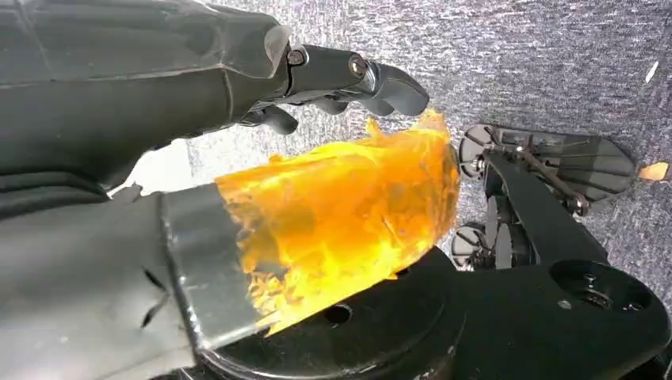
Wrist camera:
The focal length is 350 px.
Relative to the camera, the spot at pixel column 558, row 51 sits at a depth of 45.0 cm.
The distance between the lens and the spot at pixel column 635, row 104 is 41.2 cm.
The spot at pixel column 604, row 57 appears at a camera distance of 41.9 cm.
